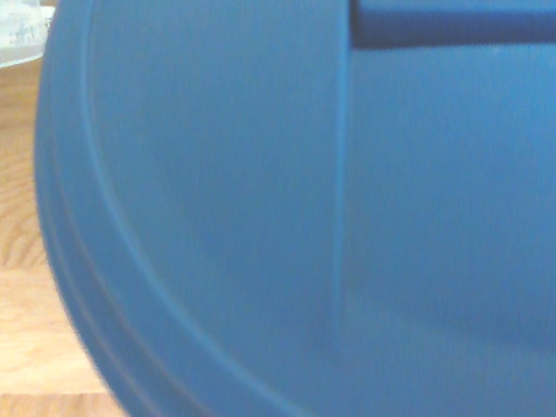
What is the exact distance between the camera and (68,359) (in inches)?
12.25

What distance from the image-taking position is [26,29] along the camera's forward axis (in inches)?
12.45

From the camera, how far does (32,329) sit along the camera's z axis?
0.316 m

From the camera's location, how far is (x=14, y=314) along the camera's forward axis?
1.046ft

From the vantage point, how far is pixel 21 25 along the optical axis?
1.033 ft

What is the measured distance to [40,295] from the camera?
321 millimetres

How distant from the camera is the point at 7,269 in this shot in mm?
326
